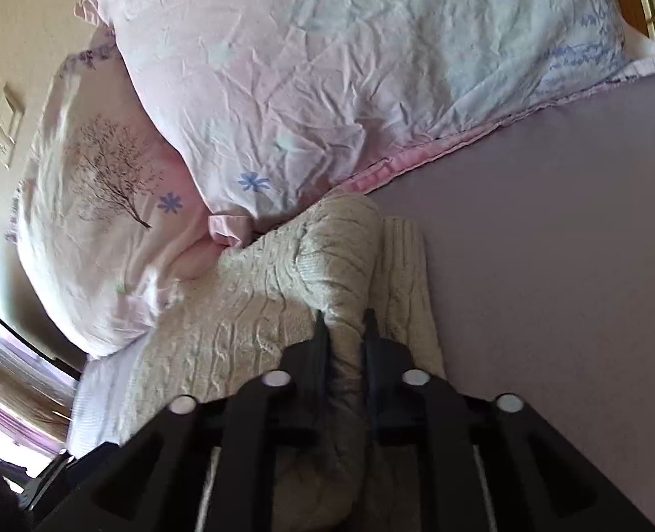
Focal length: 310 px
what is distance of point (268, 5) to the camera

4.9 in

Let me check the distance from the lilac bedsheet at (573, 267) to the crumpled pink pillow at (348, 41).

6.6 in

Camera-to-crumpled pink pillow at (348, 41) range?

5.5 in

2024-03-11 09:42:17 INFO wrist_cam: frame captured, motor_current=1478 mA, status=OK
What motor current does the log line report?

1478 mA

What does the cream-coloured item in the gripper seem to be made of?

Cable-knit fabric

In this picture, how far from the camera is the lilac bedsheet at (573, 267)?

4.4 in

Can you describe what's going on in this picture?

A black two-jawed gripper is holding a cream cable-knit textile over a bed with a plain greyish-purple sheet. Two pale pillows with pink tones and printed designs lie at the head of the bed. Part of a pale wall shows on the left, with a bright area near the lower corner.

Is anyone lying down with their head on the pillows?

No, nobody is resting on the pillows.

